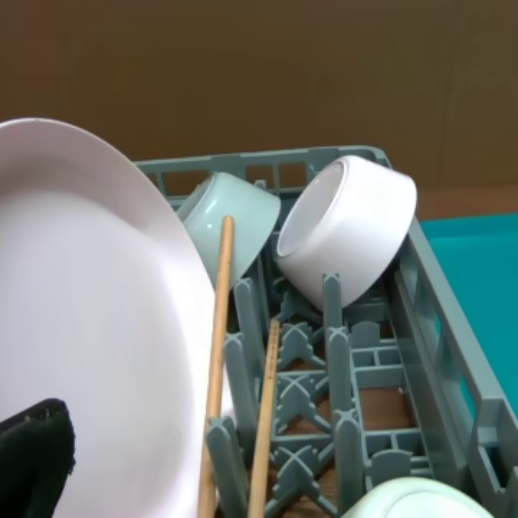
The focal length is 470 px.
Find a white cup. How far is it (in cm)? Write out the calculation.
Pixel: (350, 217)
Edge pixels: (302, 292), (385, 168)
Size in the image = sqrt((385 - 302)**2 + (292 - 168)**2) = 149 px
Physical size ~ 10.1 cm
Depth = focal length * physical size / size in the image = 470 * 10.1 / 149 = 31.9 cm
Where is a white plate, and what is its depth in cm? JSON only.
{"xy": [56, 301], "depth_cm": 18.9}
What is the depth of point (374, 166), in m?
0.322
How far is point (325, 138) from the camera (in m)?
0.585
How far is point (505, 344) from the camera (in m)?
0.339
